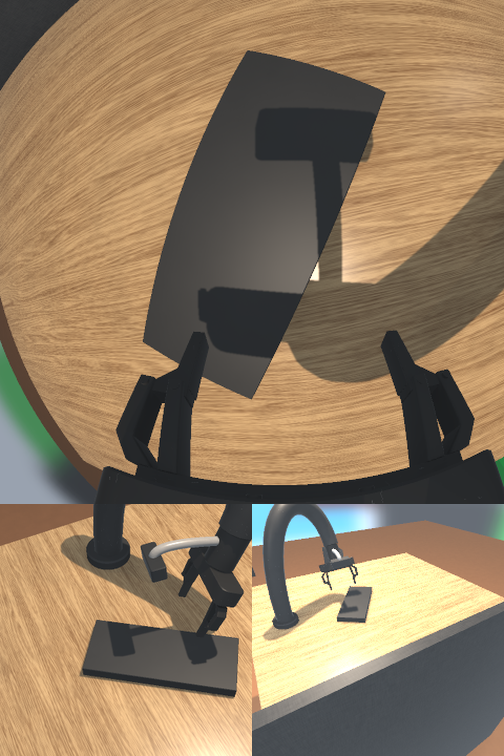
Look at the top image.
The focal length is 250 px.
What distance along the pointing axis separates the jaws from the box in millimeters? Reply in plain English.
=> The along-axis distance from the fingertips to the box works out to 64 millimeters.
To point directly at the box, which way does the arm need to shift in the wrist camera view, upward or downward? Reply in plain English.
=> In image space, the end effector points at the box after moving up.
Left of the end effector or right of it, where's the box? Reply in plain English.
=> The box is positioned to the gripper's left.
